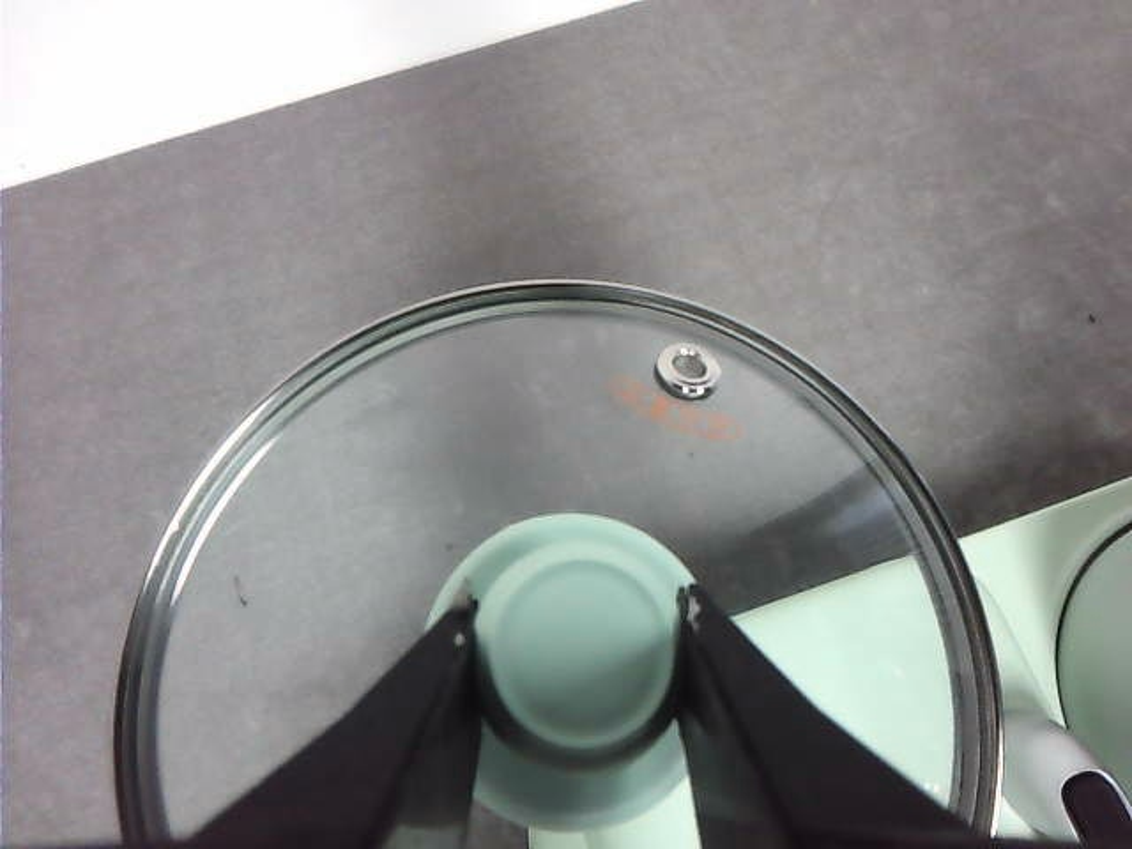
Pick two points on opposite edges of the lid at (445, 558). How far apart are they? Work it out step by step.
Real span ≈ 15.1 cm
Opposite edges: (155, 562), (958, 552)
Span in the image = √((958 - 155)² + (562 - 552)²) = 803 px
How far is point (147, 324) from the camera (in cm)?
43.9
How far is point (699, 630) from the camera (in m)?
0.103
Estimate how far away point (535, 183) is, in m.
0.464
